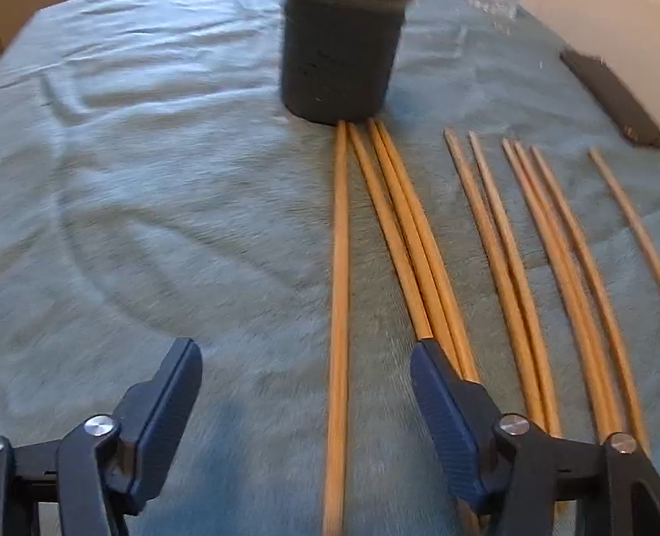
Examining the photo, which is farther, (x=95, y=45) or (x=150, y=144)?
(x=95, y=45)

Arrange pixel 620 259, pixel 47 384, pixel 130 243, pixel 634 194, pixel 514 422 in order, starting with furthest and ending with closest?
1. pixel 634 194
2. pixel 620 259
3. pixel 130 243
4. pixel 47 384
5. pixel 514 422

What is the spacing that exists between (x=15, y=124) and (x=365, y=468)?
0.33m

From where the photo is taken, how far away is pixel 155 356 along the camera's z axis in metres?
0.16

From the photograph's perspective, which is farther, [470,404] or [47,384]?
[47,384]

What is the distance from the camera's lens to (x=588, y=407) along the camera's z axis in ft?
0.53

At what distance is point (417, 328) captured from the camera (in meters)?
0.17

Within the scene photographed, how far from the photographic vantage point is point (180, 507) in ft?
0.41

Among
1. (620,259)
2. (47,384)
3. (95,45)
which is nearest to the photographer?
(47,384)

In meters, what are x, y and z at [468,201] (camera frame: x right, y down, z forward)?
(0.083, -0.039, 0.226)

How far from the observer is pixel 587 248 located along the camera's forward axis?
0.689ft

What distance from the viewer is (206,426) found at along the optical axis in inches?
5.72

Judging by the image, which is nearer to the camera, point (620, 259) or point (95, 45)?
point (620, 259)

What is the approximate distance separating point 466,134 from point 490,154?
0.077 feet

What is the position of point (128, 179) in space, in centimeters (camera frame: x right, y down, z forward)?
(-11.6, -5.0, 20.6)

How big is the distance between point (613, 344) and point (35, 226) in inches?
13.04

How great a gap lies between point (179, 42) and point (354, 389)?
0.32 meters

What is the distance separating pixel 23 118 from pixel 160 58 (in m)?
0.13

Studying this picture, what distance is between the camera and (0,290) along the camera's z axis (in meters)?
0.16

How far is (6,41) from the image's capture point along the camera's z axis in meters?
0.96

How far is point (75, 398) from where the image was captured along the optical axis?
141 millimetres

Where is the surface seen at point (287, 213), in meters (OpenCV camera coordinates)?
(-0.022, -0.028, 0.206)

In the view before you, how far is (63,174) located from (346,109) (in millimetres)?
184
